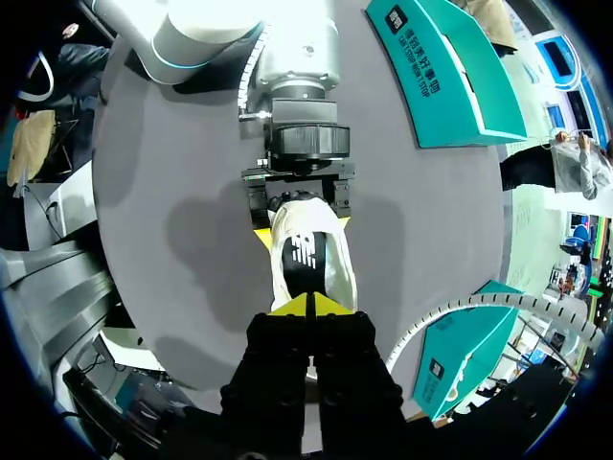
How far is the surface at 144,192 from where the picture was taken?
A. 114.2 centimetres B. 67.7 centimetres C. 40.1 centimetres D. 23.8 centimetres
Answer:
D
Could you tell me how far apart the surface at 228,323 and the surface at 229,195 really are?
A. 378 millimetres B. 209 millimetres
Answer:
B
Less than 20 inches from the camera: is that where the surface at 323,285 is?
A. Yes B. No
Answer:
A
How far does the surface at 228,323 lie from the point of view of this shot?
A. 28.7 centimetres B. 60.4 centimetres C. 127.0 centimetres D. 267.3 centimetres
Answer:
A
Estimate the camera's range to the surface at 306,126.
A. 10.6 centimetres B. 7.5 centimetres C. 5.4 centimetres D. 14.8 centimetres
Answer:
D
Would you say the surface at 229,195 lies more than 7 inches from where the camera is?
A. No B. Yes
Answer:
B
